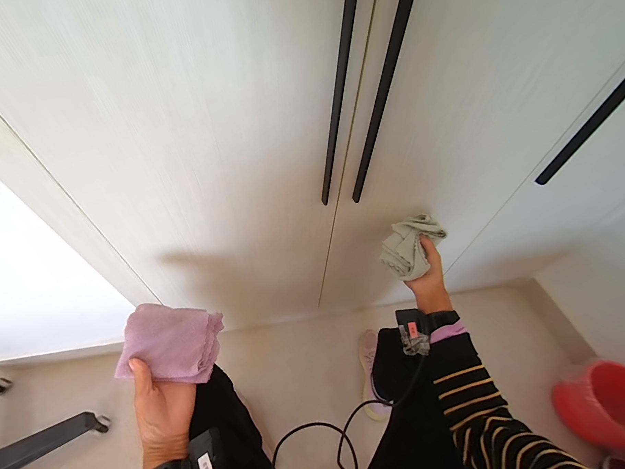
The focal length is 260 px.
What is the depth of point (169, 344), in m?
0.398
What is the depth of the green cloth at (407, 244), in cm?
52.2
